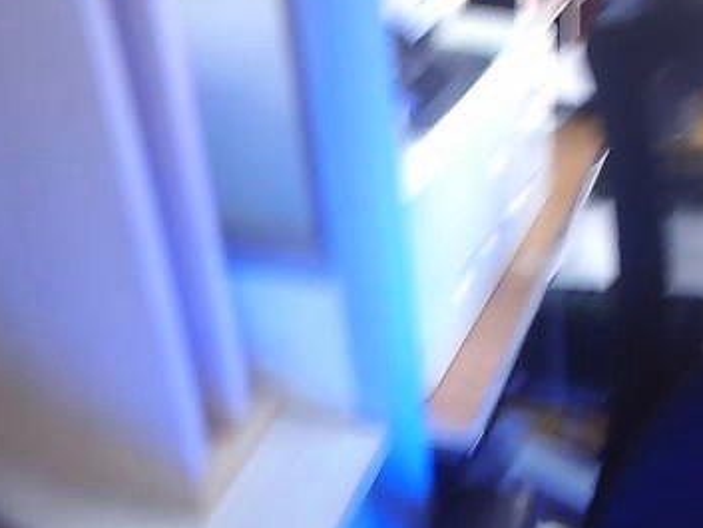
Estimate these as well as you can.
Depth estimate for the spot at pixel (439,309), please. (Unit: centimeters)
Around 79.8 centimeters
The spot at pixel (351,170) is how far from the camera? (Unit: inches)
Around 23.6 inches
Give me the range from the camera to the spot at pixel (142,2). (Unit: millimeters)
Around 498 millimeters
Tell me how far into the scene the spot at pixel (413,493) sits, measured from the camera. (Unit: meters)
Around 0.743 meters
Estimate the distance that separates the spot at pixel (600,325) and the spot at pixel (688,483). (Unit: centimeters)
Around 57.0 centimeters
